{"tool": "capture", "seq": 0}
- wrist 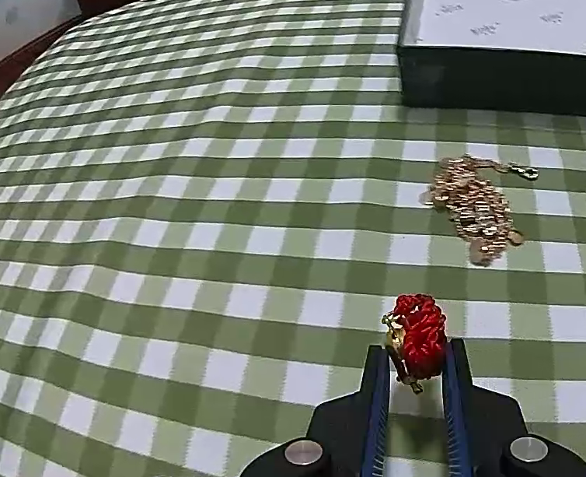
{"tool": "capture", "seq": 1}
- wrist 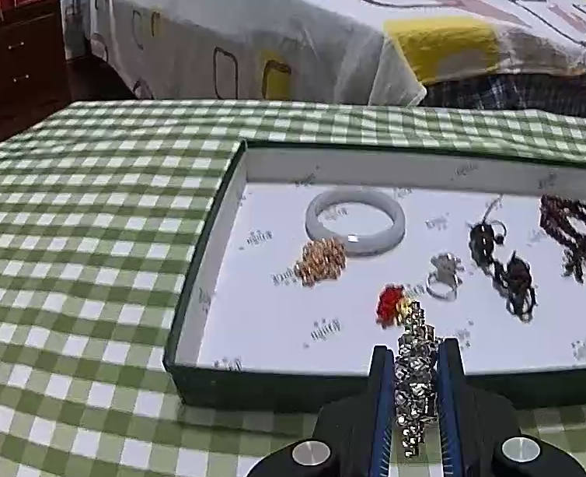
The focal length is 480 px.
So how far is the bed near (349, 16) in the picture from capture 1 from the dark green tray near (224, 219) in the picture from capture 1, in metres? 0.406 m
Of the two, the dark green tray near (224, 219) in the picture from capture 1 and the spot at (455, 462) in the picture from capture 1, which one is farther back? the dark green tray near (224, 219) in the picture from capture 1
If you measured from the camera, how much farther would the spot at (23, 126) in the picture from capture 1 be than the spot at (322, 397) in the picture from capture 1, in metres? 1.507 m
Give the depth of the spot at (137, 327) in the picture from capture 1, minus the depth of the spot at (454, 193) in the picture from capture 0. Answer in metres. 0.084 m
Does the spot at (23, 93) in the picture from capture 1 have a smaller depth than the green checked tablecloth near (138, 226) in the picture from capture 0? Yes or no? no
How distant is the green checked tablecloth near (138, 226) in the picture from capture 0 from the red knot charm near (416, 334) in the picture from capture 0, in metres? 0.152 m
